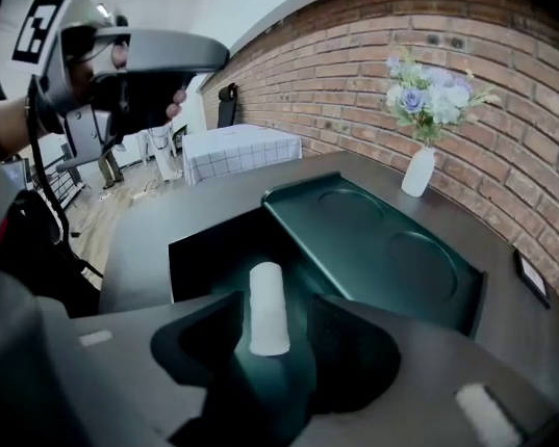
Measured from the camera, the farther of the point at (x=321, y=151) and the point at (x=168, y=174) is the point at (x=168, y=174).
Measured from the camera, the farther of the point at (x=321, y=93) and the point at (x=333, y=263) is the point at (x=321, y=93).
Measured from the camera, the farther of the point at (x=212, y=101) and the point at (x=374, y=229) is the point at (x=212, y=101).
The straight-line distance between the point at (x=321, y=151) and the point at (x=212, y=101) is 244.0 cm.
